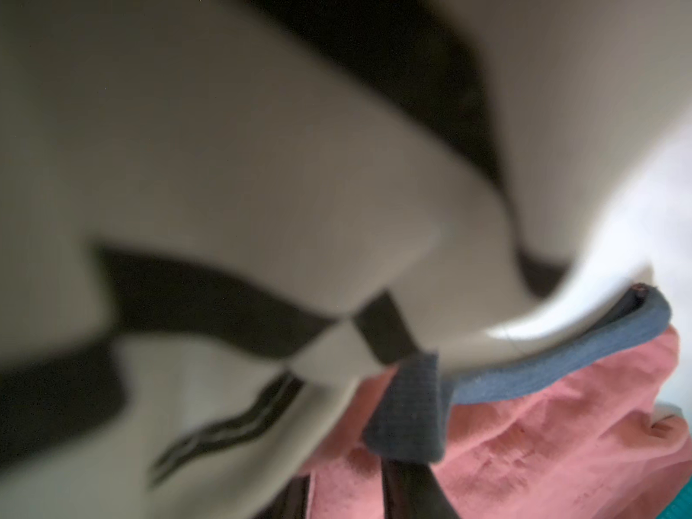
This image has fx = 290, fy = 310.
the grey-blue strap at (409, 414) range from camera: 0.07 m
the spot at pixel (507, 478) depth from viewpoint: 0.15 m
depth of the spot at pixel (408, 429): 0.07 m
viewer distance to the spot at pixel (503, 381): 0.12 m
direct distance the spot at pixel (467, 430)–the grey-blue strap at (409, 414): 0.07 m
